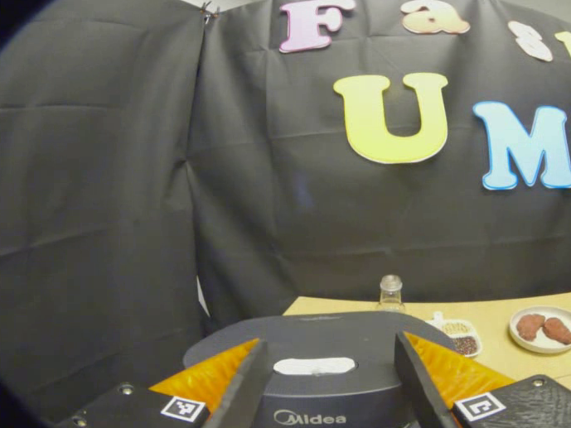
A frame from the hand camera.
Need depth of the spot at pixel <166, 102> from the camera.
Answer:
84.2 centimeters.
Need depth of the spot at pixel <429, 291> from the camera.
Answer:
68.7 centimeters.
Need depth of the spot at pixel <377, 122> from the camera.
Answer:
68.8 centimeters.
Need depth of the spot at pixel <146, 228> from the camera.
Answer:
77.4 centimeters.
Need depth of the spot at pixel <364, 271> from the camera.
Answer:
75.4 centimeters.
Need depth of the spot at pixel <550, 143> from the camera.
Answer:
48.5 centimeters.
